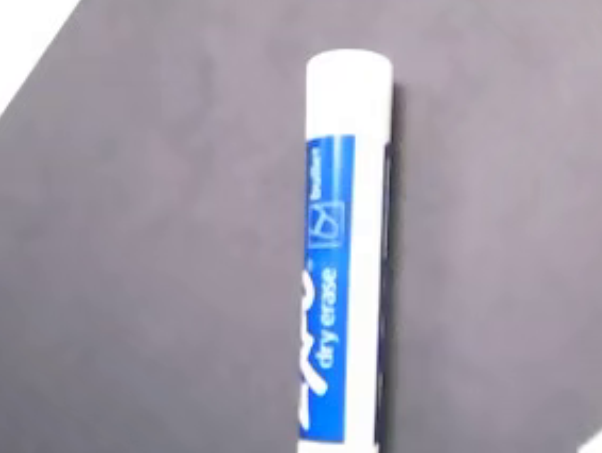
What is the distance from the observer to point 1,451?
21.4 cm

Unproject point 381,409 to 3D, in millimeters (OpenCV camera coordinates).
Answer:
(18, 40, 159)

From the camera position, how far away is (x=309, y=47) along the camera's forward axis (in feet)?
0.590

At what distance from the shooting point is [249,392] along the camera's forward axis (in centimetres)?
17.6

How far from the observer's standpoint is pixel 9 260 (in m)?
0.221

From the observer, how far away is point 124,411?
19.4 centimetres

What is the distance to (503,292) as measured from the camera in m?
0.150

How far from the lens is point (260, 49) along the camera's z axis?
18.7 cm

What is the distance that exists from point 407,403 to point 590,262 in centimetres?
4.7

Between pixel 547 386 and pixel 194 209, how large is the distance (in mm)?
96

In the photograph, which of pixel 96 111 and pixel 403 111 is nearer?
pixel 403 111

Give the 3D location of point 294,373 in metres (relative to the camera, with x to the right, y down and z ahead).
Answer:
(-0.001, 0.034, 0.170)

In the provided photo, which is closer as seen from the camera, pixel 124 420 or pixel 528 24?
pixel 528 24

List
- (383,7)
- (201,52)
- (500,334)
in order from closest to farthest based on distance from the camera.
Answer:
(500,334) → (383,7) → (201,52)

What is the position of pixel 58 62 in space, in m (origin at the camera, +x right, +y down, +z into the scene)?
(-0.070, -0.047, 0.221)

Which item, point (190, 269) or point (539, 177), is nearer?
point (539, 177)

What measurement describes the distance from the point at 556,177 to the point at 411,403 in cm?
5.5

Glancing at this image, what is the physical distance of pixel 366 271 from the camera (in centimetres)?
15.0

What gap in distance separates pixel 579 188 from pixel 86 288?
13.1 cm

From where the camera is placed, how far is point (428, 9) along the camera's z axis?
0.546ft

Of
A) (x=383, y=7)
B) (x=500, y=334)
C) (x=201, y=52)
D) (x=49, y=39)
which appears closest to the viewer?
(x=500, y=334)

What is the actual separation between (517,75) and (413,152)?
2.6cm
